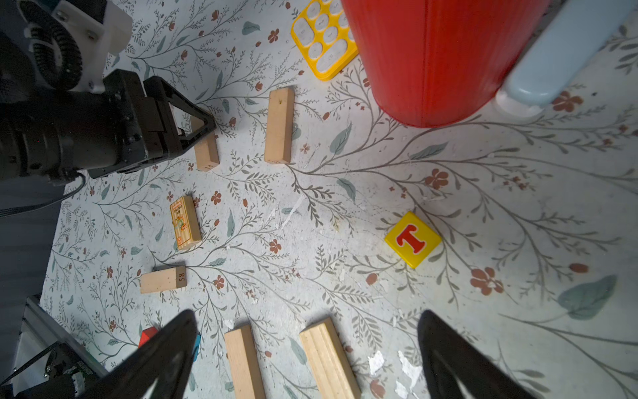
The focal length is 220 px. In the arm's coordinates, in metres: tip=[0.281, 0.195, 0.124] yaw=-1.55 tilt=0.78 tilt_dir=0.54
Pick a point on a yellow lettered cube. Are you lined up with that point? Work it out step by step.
Yellow lettered cube: at (412, 239)
Going straight down, the gripper lands at: (363, 279)
Offset right in the image ≈ 0.043 m
Offset up in the image ≈ 0.032 m
Image right, in the arm's axes = (cos(yaw), sin(yaw)) = (cos(-1.55), sin(-1.55)) = (0.021, -1.000)
Image up, in the arm's axes = (-sin(yaw), cos(yaw)) = (1.000, 0.021)
Move = offset right × image right + offset up × image up = 0.043 × (0.021, -1.000) + 0.032 × (1.000, 0.021) = (0.033, -0.042) m
New position = tip + move = (0.281, 0.195) + (0.033, -0.042) = (0.314, 0.153) m
Distance to move = √(0.033² + (-0.042)²) = 0.053 m
Lined up (within 0.02 m)? 0.053 ≥ 0.02, so no
